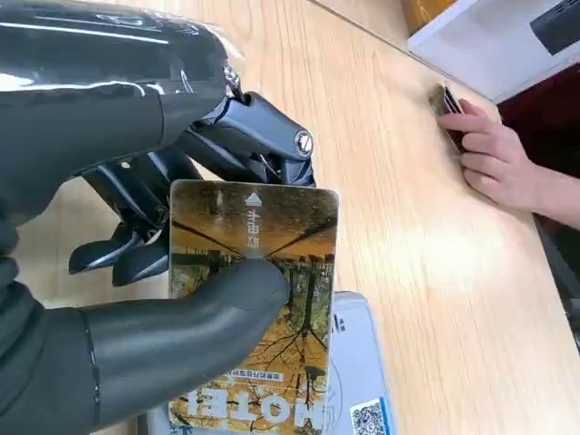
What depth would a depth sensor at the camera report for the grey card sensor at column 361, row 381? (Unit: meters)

0.197 meters

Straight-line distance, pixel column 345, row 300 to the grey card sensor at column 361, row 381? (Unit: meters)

0.041 meters

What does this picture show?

A black robotic hand holds a hotel card with a picture of trees on it above a light wooden table.

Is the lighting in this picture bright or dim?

Bright, with some glare

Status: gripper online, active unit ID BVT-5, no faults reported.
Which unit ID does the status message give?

BVT-5

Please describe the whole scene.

A black robotic hand on the left grips a card printed with autumn trees and the word HOTEL, over a pale grey object with a QR code on it. They are on or above a light wood-grain table. On the right, a person's hand rests on the table holding a small dark object.

